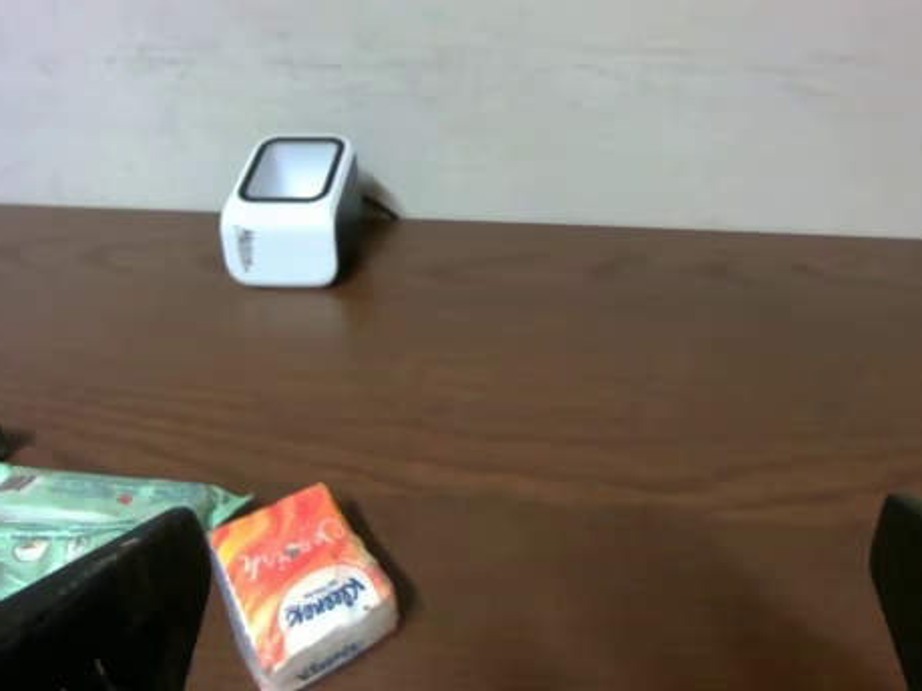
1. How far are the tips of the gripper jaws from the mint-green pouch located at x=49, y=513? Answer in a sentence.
The distance from the fingertips to the mint-green pouch located at x=49, y=513 is 0.275m.
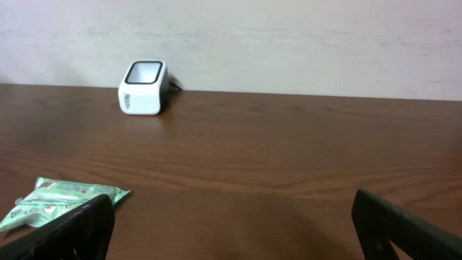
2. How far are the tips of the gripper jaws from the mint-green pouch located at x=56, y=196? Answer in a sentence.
The distance from the fingertips to the mint-green pouch located at x=56, y=196 is 0.275m.
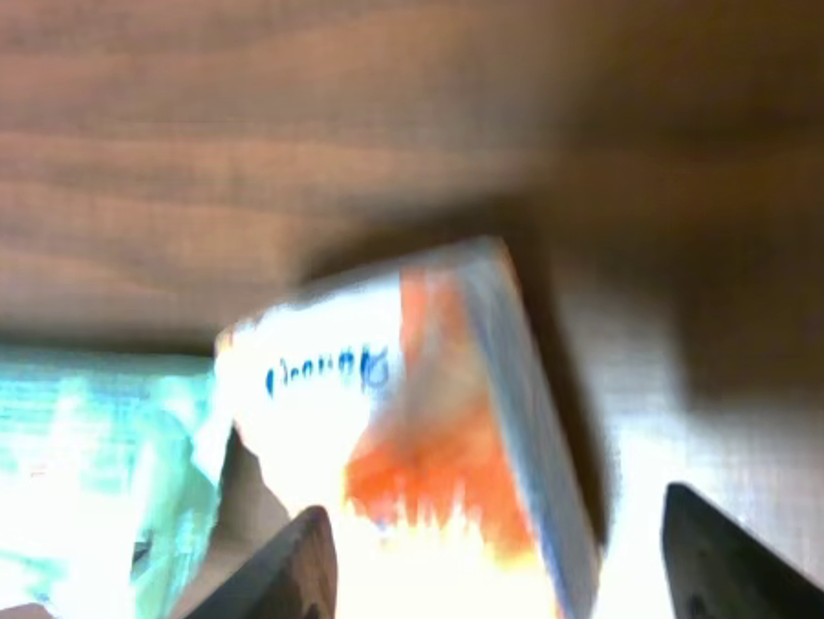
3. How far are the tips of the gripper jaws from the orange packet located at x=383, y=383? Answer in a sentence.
The distance from the fingertips to the orange packet located at x=383, y=383 is 0.030m.
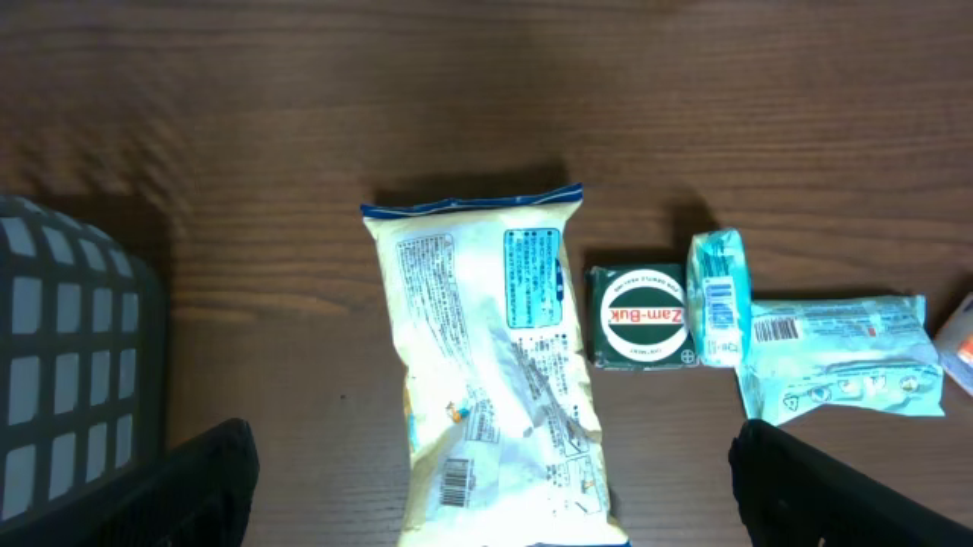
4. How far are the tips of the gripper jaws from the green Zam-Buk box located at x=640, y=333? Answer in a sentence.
The distance from the fingertips to the green Zam-Buk box located at x=640, y=333 is 0.220m.
